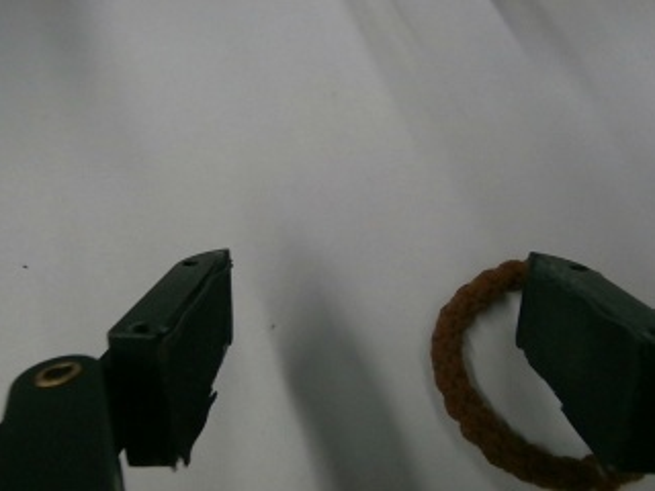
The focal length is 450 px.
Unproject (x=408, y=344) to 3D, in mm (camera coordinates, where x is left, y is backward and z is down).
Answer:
(-21, -116, 26)

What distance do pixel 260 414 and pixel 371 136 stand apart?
0.085 m

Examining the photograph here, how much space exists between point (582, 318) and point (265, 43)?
0.128m

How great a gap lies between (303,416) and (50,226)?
0.103m

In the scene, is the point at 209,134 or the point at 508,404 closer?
the point at 508,404

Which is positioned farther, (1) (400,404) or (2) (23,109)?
(2) (23,109)

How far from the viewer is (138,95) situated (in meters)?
0.154

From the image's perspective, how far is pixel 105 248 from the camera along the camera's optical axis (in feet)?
0.457

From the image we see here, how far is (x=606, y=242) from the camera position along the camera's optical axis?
0.114 meters

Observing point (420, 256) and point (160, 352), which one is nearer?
point (160, 352)

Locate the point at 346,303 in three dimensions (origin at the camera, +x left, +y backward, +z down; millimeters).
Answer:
(-5, -121, 16)

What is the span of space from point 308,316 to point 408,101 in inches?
2.80

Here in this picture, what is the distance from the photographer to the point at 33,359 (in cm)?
13.3

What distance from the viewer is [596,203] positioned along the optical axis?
117 mm

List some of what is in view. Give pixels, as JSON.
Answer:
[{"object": "ring", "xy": [455, 354]}]

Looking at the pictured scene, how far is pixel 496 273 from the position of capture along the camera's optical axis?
4.45 inches

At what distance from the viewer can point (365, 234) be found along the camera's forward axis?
0.413ft

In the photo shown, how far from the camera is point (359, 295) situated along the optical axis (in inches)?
4.77
